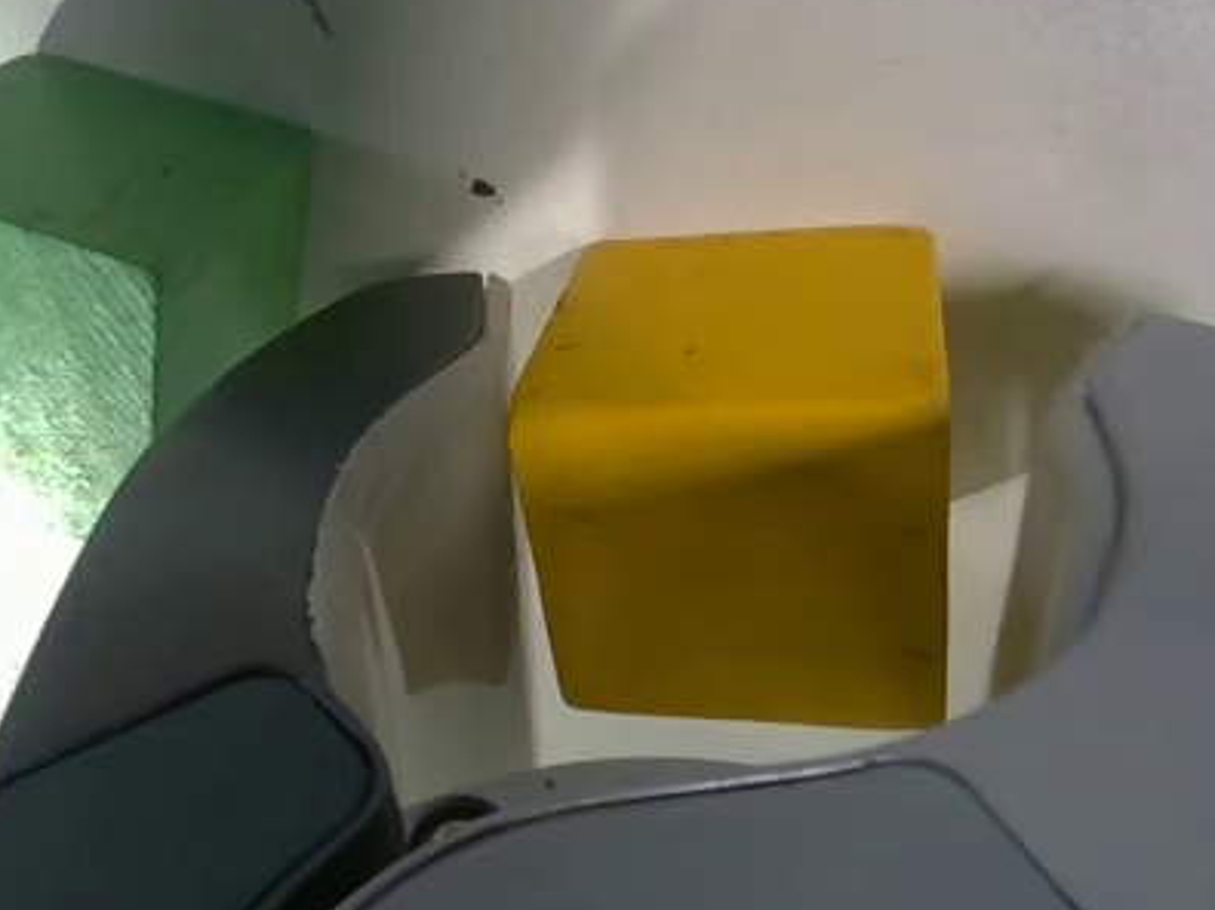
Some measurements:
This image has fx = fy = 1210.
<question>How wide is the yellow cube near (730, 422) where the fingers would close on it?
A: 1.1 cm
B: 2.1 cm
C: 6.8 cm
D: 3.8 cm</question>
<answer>D</answer>
